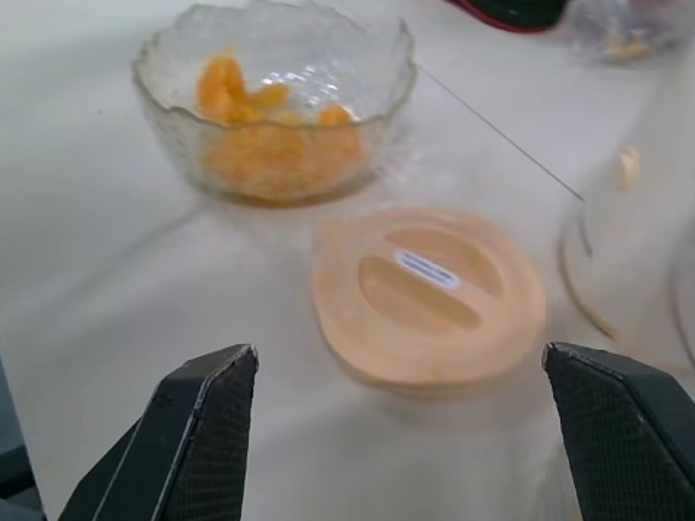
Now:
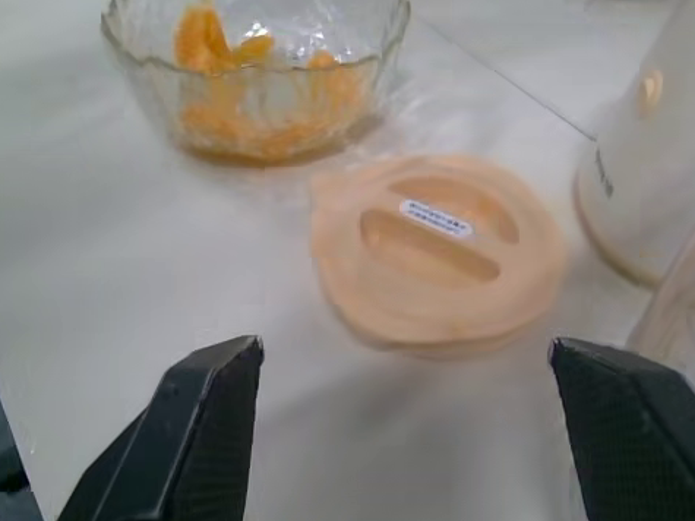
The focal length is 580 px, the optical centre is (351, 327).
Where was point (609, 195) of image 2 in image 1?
[589, 256]
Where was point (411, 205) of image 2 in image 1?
[406, 255]
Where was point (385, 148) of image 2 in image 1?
[386, 197]
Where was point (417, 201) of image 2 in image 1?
[412, 251]
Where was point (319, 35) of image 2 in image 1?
[331, 86]
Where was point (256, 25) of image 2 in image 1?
[273, 74]
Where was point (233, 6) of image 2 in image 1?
[253, 54]
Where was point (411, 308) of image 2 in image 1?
[400, 351]
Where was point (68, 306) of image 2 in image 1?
[83, 329]
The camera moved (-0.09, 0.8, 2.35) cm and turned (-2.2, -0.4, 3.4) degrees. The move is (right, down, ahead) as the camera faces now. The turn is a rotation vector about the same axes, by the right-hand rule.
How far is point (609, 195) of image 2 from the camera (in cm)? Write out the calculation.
In image 1: (589, 256)
Lens distortion: small
Corrected for the turn = (589, 256) rotated by (2.2, 0.4, -3.4) degrees = (590, 219)
Parallax in y = 219 - 195 = 24 px
Pixels from centre = 219 - 327 = -108 px
Depth = (focal length * move down - pixels from centre * move ahead) / parallax = (580 * 0.8 - (-108) * 2.35) / 24 = (464 - (-253.8)) / 24 = 717.8 / 24 = 29.9 cm
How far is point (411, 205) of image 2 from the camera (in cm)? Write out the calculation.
In image 1: (406, 255)
Lens distortion: small
Corrected for the turn = (406, 255) rotated by (2.2, 0.4, -3.4) degrees = (405, 229)
Parallax in y = 229 - 205 = 24 px
Pixels from centre = 229 - 327 = -98 px
Depth = (focal length * move down - pixels from centre * move ahead) / parallax = (580 * 0.8 - (-98) * 2.35) / 24 = (464 - (-230.3)) / 24 = 694.3 / 24 = 28.9 cm
